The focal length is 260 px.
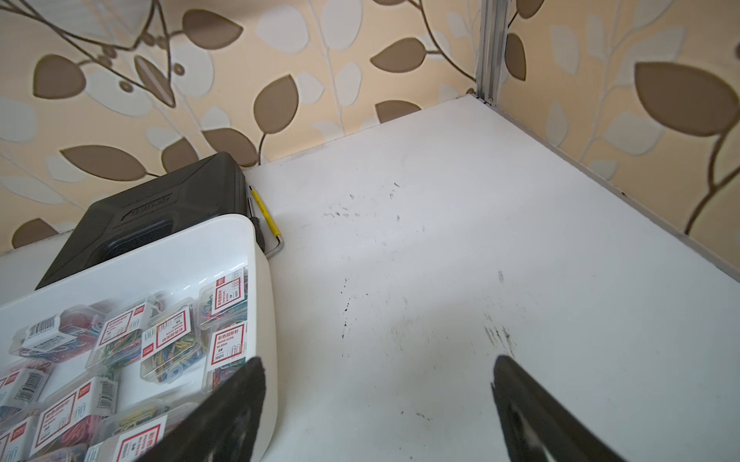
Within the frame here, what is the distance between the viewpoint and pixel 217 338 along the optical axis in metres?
0.253

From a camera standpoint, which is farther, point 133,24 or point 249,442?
point 133,24

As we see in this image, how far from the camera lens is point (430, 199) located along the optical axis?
0.364m

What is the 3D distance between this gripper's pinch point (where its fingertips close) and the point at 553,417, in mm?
53

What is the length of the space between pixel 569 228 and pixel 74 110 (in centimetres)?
75.1

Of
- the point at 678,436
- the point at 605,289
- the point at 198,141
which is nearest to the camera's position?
the point at 678,436

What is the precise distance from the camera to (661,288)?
228mm

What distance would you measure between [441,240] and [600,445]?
0.255m

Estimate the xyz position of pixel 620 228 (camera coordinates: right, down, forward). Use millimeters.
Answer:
(259, 3, 274)

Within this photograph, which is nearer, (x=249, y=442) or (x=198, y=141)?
(x=249, y=442)

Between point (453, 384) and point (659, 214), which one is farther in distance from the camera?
point (659, 214)

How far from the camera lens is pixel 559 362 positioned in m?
0.208

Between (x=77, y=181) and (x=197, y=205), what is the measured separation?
36.2cm

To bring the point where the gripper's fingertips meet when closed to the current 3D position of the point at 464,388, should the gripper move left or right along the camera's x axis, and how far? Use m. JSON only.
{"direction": "right", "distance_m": 0.071}

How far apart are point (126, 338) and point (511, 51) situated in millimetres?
707

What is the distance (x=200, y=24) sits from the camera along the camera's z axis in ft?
1.312

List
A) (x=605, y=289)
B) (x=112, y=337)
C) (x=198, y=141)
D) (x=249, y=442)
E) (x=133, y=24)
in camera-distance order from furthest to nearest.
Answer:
(x=198, y=141) → (x=133, y=24) → (x=112, y=337) → (x=605, y=289) → (x=249, y=442)

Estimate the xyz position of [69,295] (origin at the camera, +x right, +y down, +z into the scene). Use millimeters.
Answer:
(-351, 74, 296)

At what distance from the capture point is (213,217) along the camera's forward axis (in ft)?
1.086

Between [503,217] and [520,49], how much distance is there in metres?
0.341

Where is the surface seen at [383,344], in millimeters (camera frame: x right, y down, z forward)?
(7, 105, 247)

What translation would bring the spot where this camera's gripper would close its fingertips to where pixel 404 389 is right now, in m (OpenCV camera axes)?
(0.023, 0.078, 0.123)

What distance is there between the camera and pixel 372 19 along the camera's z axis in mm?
448

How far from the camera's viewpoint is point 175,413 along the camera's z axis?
7.71 inches

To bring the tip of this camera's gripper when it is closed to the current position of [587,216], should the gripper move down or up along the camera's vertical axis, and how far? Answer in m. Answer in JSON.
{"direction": "up", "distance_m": 0.061}

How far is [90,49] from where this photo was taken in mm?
388

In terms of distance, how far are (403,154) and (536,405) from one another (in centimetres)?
41.1
